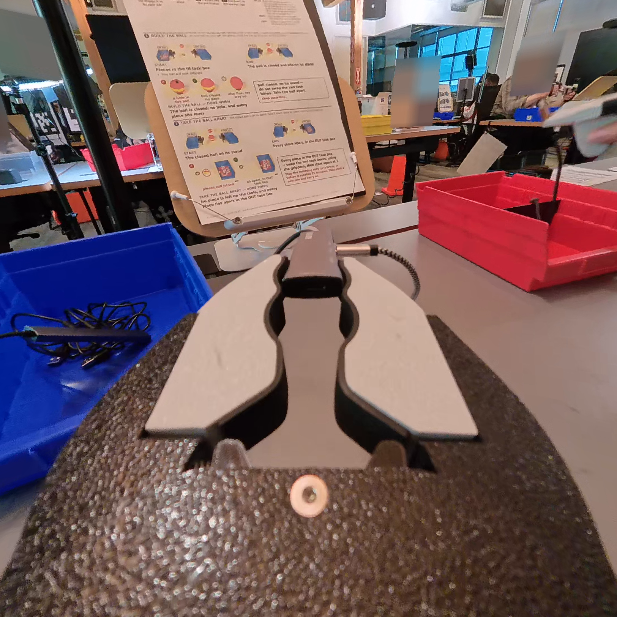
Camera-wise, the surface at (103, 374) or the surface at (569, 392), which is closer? The surface at (569, 392)
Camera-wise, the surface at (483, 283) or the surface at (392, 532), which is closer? The surface at (392, 532)
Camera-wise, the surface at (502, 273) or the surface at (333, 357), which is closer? The surface at (333, 357)
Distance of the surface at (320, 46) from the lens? 48.8 cm
